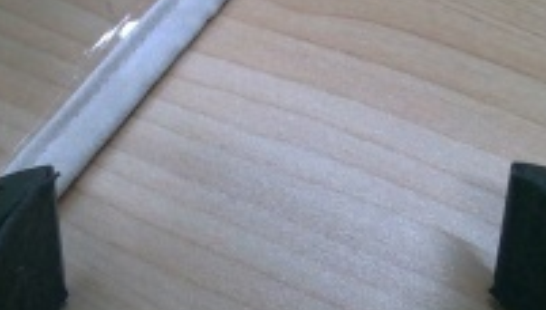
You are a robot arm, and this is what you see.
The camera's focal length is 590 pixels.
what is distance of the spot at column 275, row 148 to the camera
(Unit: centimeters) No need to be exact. 12 centimeters
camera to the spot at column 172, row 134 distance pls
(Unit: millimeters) 119 millimeters
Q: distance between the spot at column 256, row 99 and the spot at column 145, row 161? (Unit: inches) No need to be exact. 1 inch
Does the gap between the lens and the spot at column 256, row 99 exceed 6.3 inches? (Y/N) N
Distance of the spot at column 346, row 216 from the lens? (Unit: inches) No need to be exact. 4 inches
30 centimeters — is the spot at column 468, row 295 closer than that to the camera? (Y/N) Y
